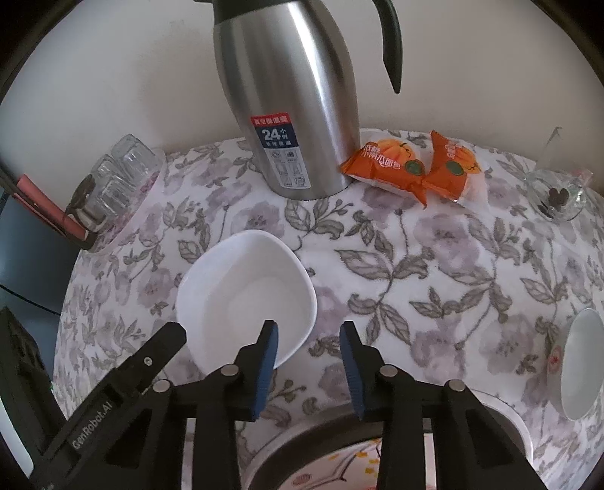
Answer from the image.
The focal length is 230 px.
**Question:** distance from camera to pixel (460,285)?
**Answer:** Roughly 7.3 inches.

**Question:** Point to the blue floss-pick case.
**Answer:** I don't see a blue floss-pick case.

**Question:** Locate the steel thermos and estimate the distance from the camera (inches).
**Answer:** (291,98), 5.9 inches

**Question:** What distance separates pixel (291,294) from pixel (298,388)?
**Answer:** About 3.5 inches apart.

